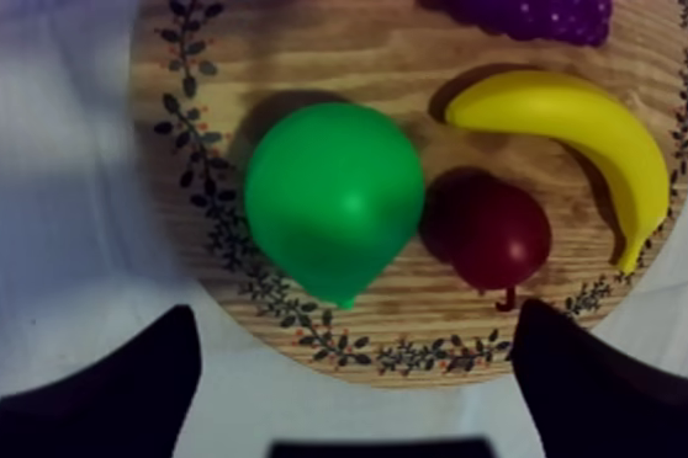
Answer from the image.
> To grasp the round green toy pear, what opening width is needed? (Unit: millimeters)
68 millimeters
> What's the z-distance of the round green toy pear from the camera? (Unit: millimeters)
170 millimeters
